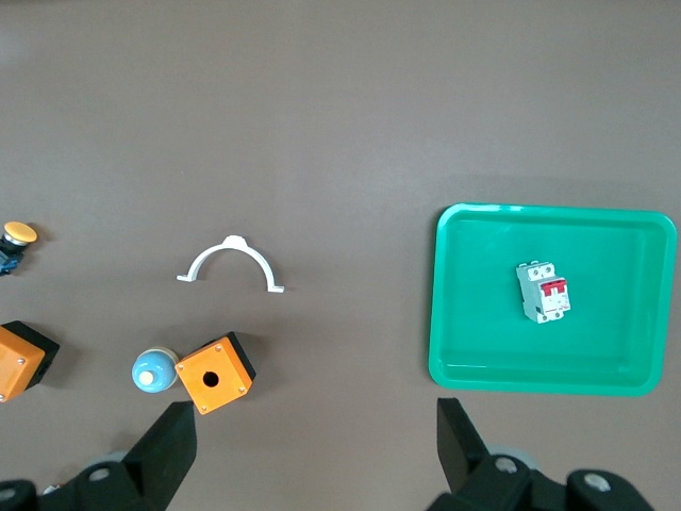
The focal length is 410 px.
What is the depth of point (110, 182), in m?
0.59
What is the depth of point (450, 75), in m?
0.57
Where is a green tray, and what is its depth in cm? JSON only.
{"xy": [479, 318], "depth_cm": 60.2}
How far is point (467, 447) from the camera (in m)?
0.11
